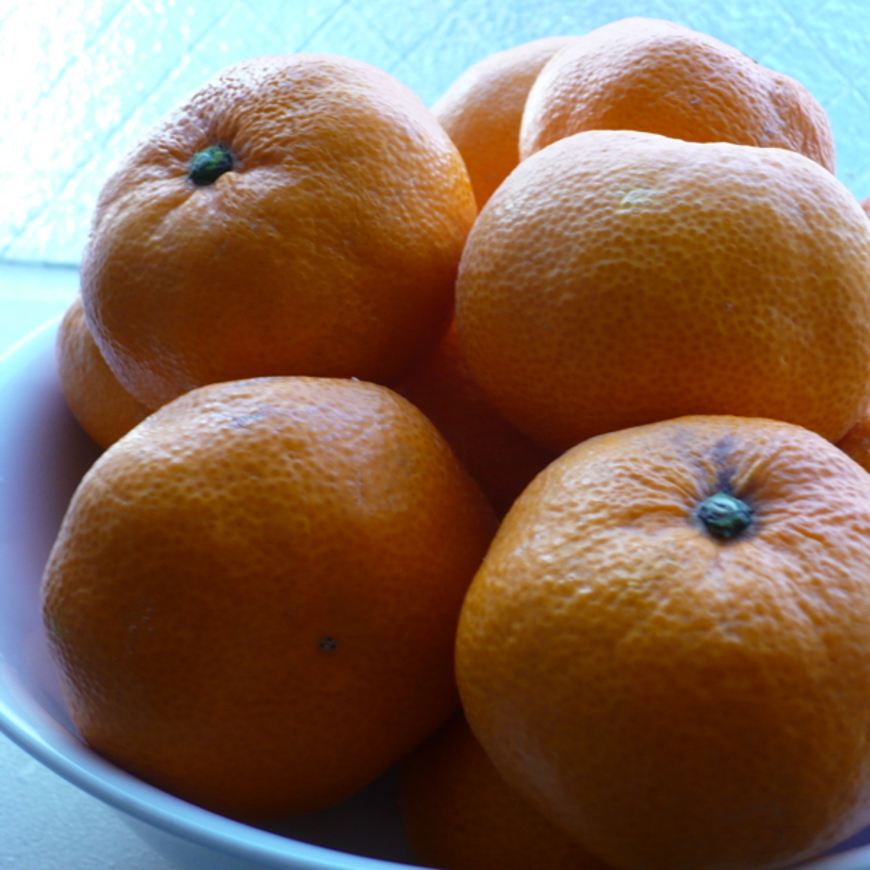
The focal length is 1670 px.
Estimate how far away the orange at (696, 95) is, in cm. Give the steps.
Edges: (522, 114), (830, 126)
True span ~ 6.3 cm
Span in pixels = sqrt((830 - 522)**2 + (126 - 114)**2) = 308 px
Depth = focal length * true span / span in pixels = 1670 * 6.3 / 308 = 34.2 cm
